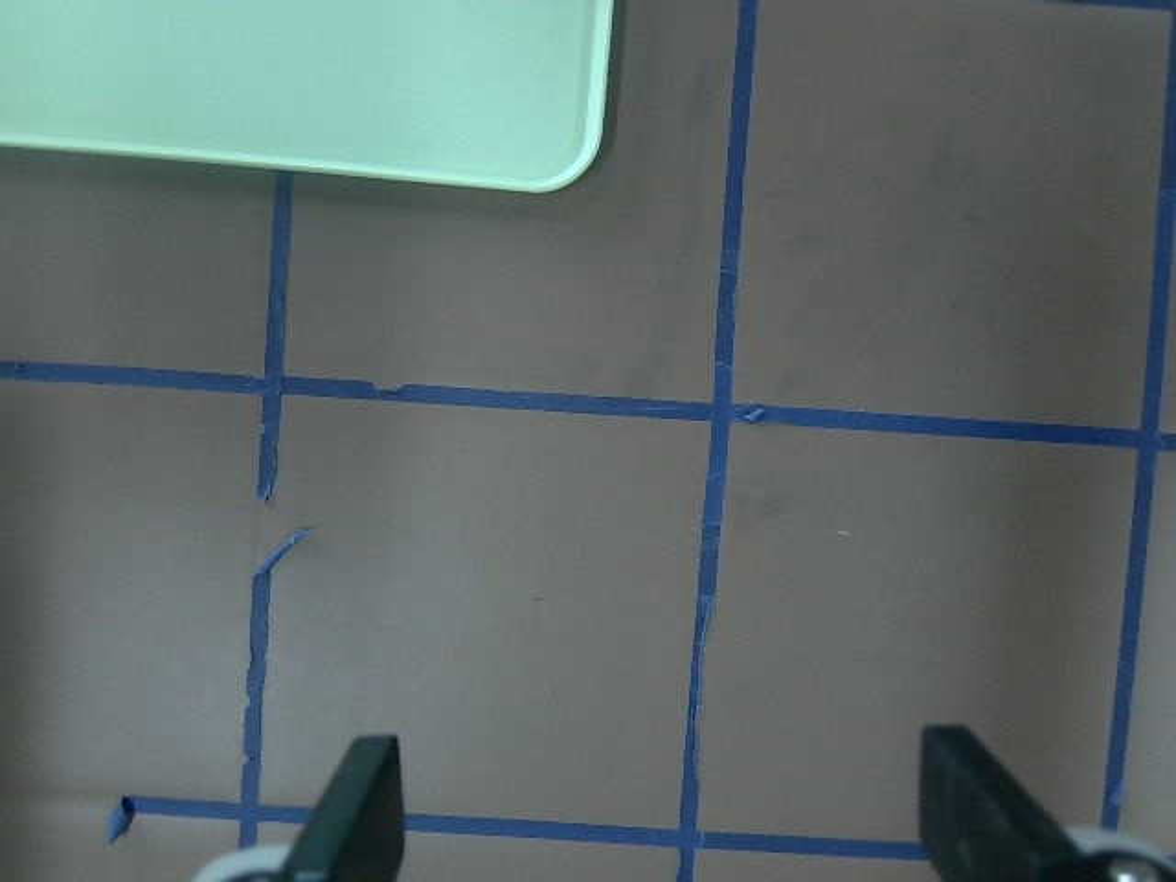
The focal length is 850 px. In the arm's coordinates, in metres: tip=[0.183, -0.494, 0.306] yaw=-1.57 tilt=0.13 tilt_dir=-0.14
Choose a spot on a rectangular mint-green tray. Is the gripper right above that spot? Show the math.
Rectangular mint-green tray: pixel (296, 76)
Going straight down, the gripper lands at: (610, 562)
Offset right in the picture ≈ -0.161 m
Offset up in the picture ≈ 0.264 m
Picture right, in the arm's axes = (cos(yaw), sin(yaw)) = (cos(-1.57), sin(-1.57)) = (0.001, -1.000)
Picture up, in the arm's axes = (-sin(yaw), cos(yaw)) = (1.000, 0.001)
Move = offset right × picture right + offset up × picture up = -0.161 × (0.001, -1.000) + 0.264 × (1.000, 0.001) = (0.264, 0.161) m
New position = tip + move = (0.183, -0.494) + (0.264, 0.161) = (0.447, -0.333) m
Distance to move = √(0.264² + 0.161²) = 0.309 m
Lined up (within 0.02 m)? 0.309 ≥ 0.02, so no
